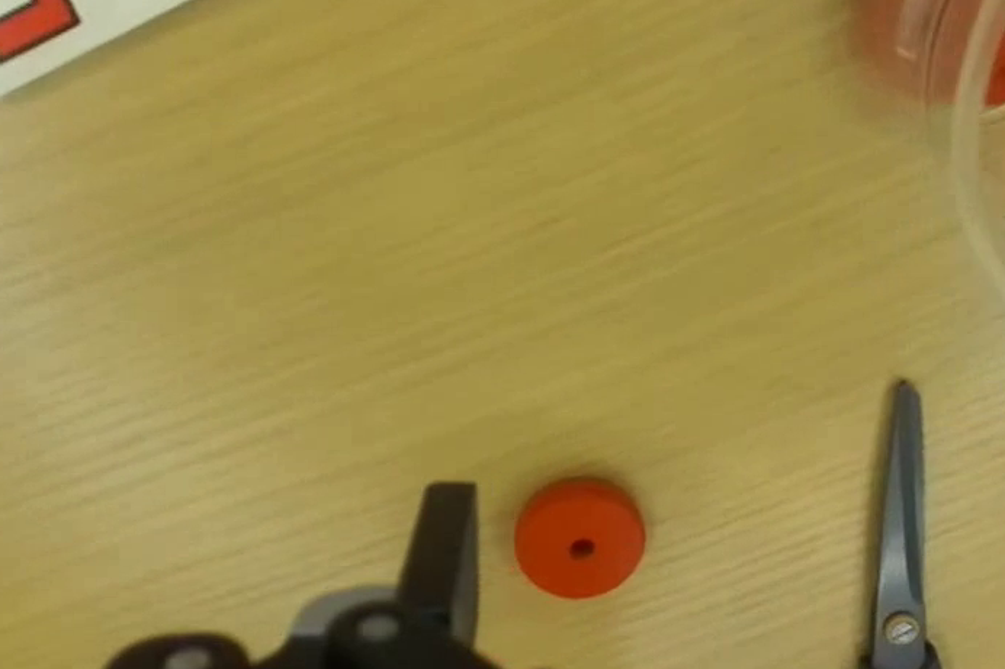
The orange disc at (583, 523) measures 37 mm across.
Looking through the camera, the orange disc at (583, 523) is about 300 mm away.
